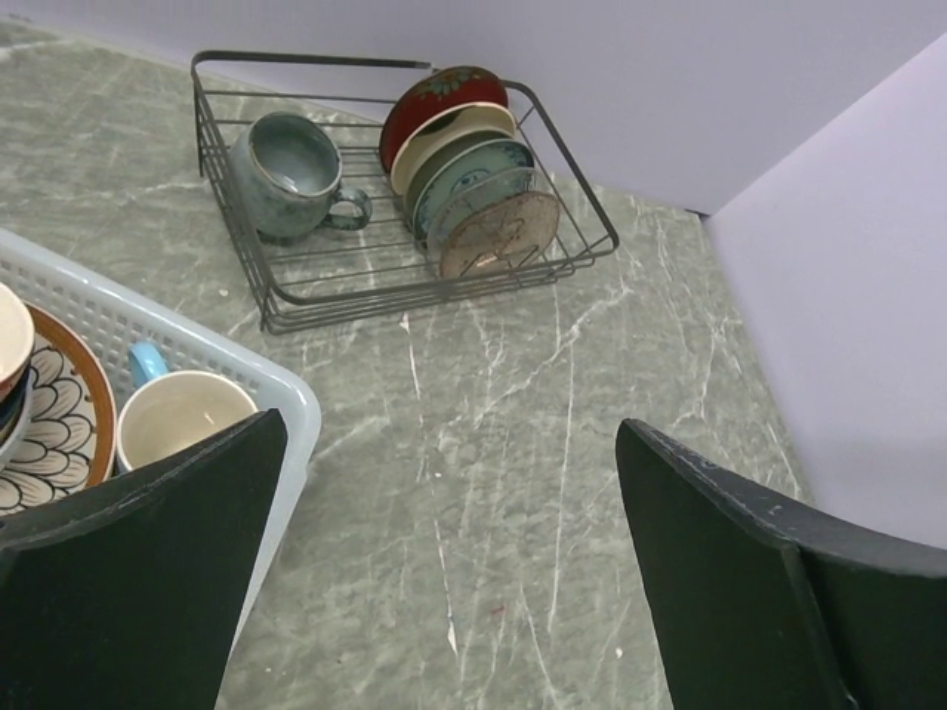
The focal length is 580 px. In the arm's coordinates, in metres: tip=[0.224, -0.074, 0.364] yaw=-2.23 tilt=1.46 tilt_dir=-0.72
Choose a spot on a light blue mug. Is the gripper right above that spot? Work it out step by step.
Light blue mug: at (284, 159)
Spot straight below the gripper: (227, 611)
Error right in the image ≈ -0.048 m (measured parallel to the ground, though from here the point appears right of the landing spot)
Error up in the image ≈ 0.355 m
Image right, in the arm's axes = (cos(yaw), sin(yaw)) = (cos(-2.23), sin(-2.23)) = (-0.612, -0.790)
Image up, in the arm's axes = (-sin(yaw), cos(yaw)) = (0.790, -0.612)
Move = error right × image right + error up × image up = -0.048 × (-0.612, -0.790) + 0.355 × (0.790, -0.612) = (0.310, -0.179) m
Target = tip + move = (0.224, -0.074) + (0.310, -0.179) = (0.534, -0.253) m
Distance to move = √(0.310² + (-0.179)²) = 0.358 m
Lined up (within 0.02 m)? 0.358 ≥ 0.02, so no
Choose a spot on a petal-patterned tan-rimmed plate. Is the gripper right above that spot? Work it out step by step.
Petal-patterned tan-rimmed plate: at (64, 457)
Spot straight below the gripper: (227, 611)
Error right in the image ≈ -0.123 m
Error up in the image ≈ 0.069 m
Image right, in the arm's axes = (cos(yaw), sin(yaw)) = (cos(-2.23), sin(-2.23)) = (-0.612, -0.790)
Image up, in the arm's axes = (-sin(yaw), cos(yaw)) = (0.790, -0.612)
Move = error right × image right + error up × image up = -0.123 × (-0.612, -0.790) + 0.069 × (0.790, -0.612) = (0.130, 0.055) m
Target = tip + move = (0.224, -0.074) + (0.130, 0.055) = (0.354, -0.019) m
Distance to move = √(0.130² + 0.055²) = 0.141 m
Lined up (within 0.02 m)? 0.141 ≥ 0.02, so no
